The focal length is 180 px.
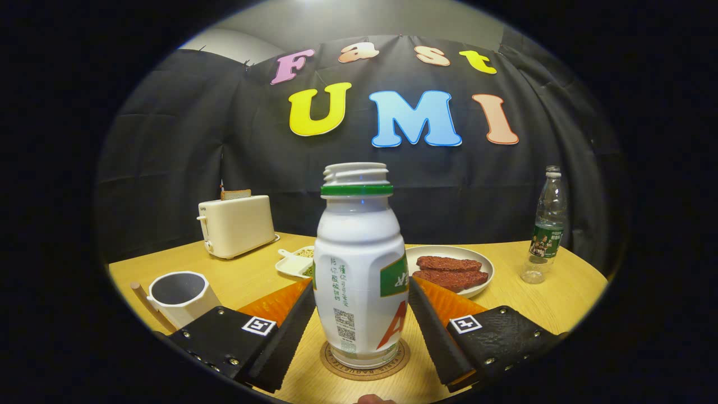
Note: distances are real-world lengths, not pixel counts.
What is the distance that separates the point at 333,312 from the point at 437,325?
0.059 metres

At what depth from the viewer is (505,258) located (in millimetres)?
317

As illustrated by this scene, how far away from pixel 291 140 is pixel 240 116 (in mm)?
437

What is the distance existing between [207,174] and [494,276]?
113.0 cm

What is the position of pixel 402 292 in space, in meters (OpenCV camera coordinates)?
(0.024, 0.056, 0.095)

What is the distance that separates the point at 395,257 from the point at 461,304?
2.33 inches

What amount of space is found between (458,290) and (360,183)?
0.679ft

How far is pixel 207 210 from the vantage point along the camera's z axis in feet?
1.003

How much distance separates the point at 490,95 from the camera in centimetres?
46.9

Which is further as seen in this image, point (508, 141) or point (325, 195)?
point (508, 141)

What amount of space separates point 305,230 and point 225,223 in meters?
0.379

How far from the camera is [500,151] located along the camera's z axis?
50.6 cm

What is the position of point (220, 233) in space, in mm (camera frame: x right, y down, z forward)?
(-323, 63, 327)

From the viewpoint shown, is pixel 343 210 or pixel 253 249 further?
pixel 253 249

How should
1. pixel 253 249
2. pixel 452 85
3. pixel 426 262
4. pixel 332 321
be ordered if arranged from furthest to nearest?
1. pixel 452 85
2. pixel 253 249
3. pixel 426 262
4. pixel 332 321

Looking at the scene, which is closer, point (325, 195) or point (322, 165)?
point (325, 195)

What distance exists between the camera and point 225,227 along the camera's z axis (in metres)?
0.337

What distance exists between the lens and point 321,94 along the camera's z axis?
616 mm

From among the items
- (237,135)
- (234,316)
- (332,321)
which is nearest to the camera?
(234,316)

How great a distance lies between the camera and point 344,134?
2.037 feet

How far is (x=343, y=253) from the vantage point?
0.085 meters

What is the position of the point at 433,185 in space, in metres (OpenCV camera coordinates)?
(0.242, -0.091, 0.584)

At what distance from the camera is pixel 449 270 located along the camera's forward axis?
8.78 inches
